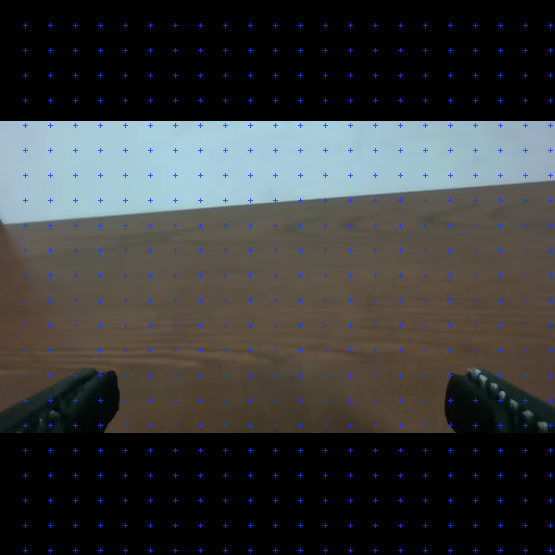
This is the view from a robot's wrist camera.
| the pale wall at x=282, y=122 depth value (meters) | 0.531 |
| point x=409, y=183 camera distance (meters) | 0.575 |
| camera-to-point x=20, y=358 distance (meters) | 0.367 |
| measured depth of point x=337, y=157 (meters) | 0.556 |
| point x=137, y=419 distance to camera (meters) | 0.292 |
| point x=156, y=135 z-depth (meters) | 0.551 |
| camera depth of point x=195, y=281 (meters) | 0.444 |
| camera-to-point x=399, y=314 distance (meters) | 0.357 |
